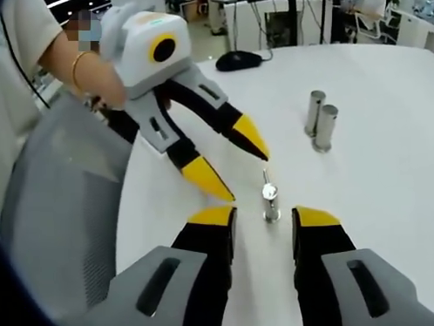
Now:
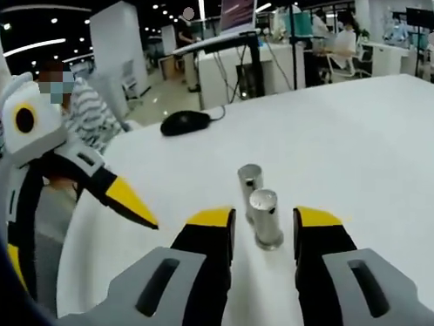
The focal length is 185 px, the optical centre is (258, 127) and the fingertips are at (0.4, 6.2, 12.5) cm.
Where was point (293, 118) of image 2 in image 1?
[330, 68]
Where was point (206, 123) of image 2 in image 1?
[259, 62]
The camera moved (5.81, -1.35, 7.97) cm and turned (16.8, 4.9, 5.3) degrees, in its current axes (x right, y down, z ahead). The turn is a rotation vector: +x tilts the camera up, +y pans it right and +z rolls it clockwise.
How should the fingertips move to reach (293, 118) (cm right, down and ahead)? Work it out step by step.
Same point in image 1: (330, 68)
Lens distortion: too large to triangulate
Depth by eye: about 36.2 cm
Right of the camera = (x - centre x) * depth / focal length = (293 - 258) * 36.2 / 185 = 6.8 cm
Down from the camera = (y - centre y) * depth / focal length = (118 - 127) * 36.2 / 185 = -1.8 cm
Offset = (right, down, depth) - fingertips = (6.8, -1.8, 36.2) - (0.4, 6.2, 12.5) = (6.4, -8.0, 23.7) cm
If I closed now, would that point be between the fingertips? no
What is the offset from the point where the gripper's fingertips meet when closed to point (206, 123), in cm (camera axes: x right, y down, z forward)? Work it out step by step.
Same point in image 1: (259, 62)
Lens distortion: small
Corrected for the turn = (259, 62) rotated by (-16.8, -4.9, -5.3) degrees = (240, 119)
Disparity in x = 240 - 206 = 34 px
Pixels from centre = 240 - 258 = -18 px
Depth = (focal length * move right - pixels from centre * move ahead) / disparity = (185 * 5.81 - (-18) * 7.97) / 34 = (1074.85 - (-143.46)) / 34 = 1218.31 / 34 = 35.8 cm
Right of the camera: about -10.3 cm
Down from the camera: about -0.8 cm
Offset = (right, down, depth) - fingertips = (-10.3, -0.8, 35.8) - (0.4, 6.2, 12.5) = (-10.7, -7.0, 23.3) cm
If I closed now, would that point be between the fingertips? no
